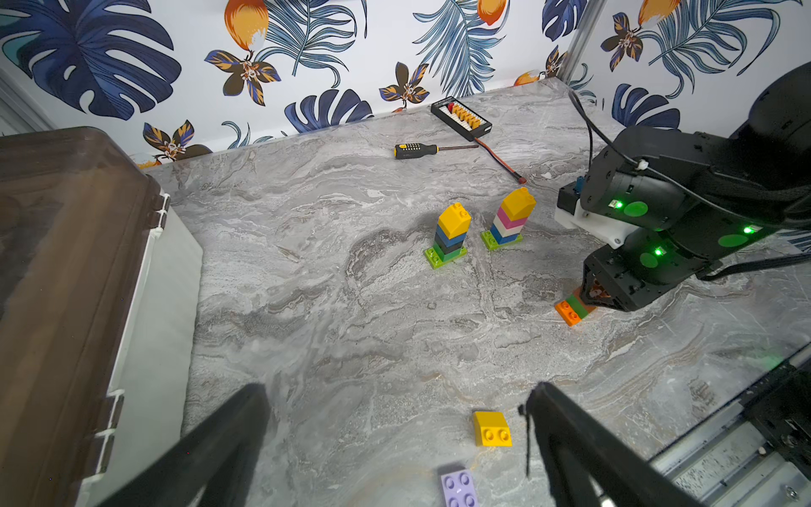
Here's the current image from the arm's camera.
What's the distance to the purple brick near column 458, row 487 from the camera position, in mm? Roughly 287 mm.
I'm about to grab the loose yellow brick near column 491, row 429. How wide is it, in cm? 3.8 cm wide.
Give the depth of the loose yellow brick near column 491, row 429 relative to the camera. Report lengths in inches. It's roughly 12.1 in from the lens.
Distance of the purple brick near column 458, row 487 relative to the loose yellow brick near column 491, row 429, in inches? The distance is about 2.5 in.
